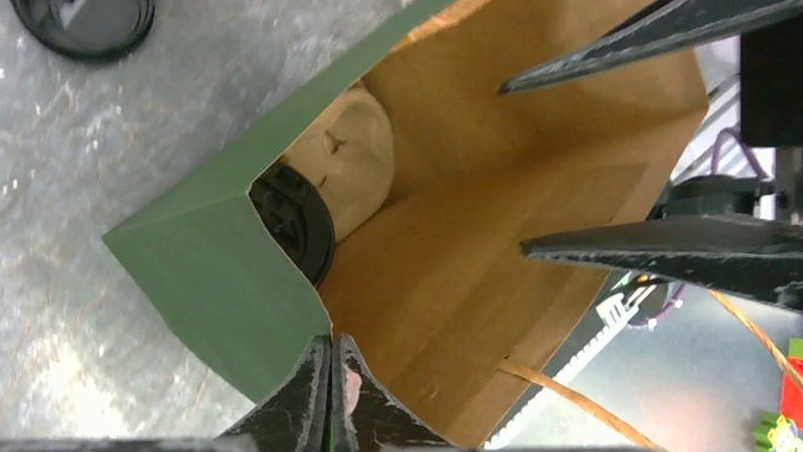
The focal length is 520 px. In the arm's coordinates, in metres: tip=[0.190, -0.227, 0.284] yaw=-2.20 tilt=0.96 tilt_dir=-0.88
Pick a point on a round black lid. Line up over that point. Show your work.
Round black lid: pixel (89, 26)
Going straight down, the gripper lands at: (218, 318)
Gap right in the picture ≈ -0.093 m
Gap up in the picture ≈ 0.208 m
Picture right, in the arm's axes = (cos(yaw), sin(yaw)) = (cos(-2.20), sin(-2.20)) = (-0.589, -0.808)
Picture up, in the arm's axes = (-sin(yaw), cos(yaw)) = (0.808, -0.589)
Move = gap right × picture right + gap up × picture up = -0.093 × (-0.589, -0.808) + 0.208 × (0.808, -0.589) = (0.223, -0.047) m
Target = tip + move = (0.190, -0.227) + (0.223, -0.047) = (0.413, -0.274) m
Length of the move = √(0.223² + (-0.047)²) = 0.228 m
Already lined up (within 0.02 m)? 0.228 ≥ 0.02, so no
